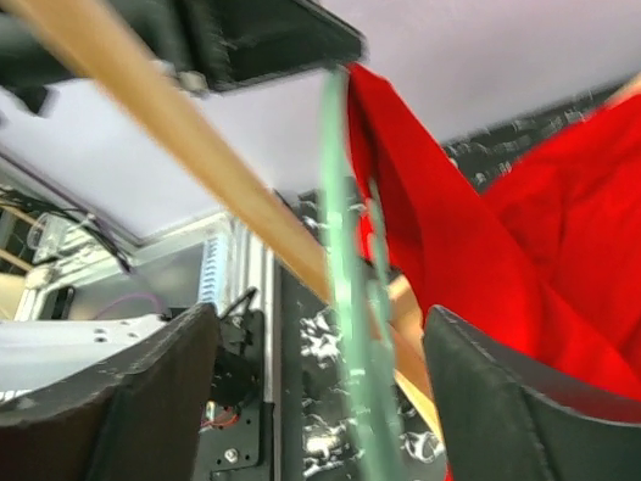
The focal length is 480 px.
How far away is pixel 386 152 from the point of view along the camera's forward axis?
32.5 centimetres

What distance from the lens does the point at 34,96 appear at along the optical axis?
27.8 centimetres

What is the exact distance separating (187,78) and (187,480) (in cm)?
19.4

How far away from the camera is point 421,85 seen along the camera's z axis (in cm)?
60.6

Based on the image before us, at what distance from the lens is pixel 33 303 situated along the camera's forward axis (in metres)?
0.906

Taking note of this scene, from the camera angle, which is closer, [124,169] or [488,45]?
[488,45]

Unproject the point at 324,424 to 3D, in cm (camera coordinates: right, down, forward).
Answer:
(0.5, 20.6, 52.9)

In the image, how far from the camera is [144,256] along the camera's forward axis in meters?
0.832

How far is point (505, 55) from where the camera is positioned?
57.3 cm

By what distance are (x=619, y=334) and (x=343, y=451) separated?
29.3cm

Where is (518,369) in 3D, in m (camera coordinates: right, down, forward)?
(0.038, 0.025, 0.090)

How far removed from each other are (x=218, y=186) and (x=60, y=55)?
0.136 m

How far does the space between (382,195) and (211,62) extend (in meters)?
0.153

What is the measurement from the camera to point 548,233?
1.584ft

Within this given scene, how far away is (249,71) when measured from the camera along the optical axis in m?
0.266

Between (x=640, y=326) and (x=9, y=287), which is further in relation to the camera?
(x=9, y=287)

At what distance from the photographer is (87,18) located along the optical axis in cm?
14.6

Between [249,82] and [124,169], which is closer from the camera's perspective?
[249,82]

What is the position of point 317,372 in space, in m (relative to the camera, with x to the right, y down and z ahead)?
(-0.004, 0.157, 0.567)

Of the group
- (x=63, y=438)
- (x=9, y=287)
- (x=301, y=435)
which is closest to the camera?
(x=63, y=438)

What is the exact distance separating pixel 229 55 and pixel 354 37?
0.228 feet

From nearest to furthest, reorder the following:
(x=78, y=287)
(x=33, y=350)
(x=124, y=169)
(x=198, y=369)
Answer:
1. (x=198, y=369)
2. (x=33, y=350)
3. (x=124, y=169)
4. (x=78, y=287)

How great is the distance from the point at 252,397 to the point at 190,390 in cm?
48.2
